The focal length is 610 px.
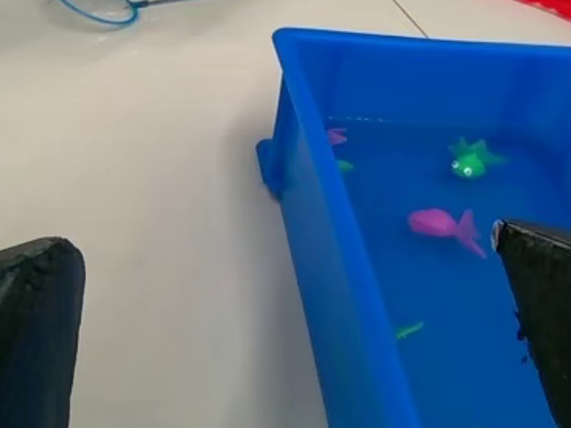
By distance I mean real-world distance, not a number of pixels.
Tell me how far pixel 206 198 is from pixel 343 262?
154 millimetres

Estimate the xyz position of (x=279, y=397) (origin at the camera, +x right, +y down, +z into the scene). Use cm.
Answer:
(-0.3, 8.0, 26.6)

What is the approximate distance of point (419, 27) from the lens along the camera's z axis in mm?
571

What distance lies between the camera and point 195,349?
276 mm

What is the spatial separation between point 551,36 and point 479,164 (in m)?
0.311

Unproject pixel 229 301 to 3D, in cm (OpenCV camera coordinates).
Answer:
(-2.8, 4.3, 29.9)

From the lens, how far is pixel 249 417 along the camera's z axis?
0.258 m

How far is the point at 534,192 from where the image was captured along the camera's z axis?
382mm

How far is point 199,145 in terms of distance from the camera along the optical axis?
0.383 metres

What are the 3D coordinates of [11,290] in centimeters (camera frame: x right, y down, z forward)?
(-3.2, 0.9, 7.0)

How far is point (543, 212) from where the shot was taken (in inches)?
14.63

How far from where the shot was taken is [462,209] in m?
0.355

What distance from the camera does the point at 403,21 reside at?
575 millimetres

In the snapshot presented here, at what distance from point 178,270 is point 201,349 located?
4.8cm

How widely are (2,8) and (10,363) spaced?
18.84 inches

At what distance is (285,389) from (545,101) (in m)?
0.238

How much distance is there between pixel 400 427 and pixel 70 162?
0.260m

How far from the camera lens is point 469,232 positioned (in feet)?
1.096
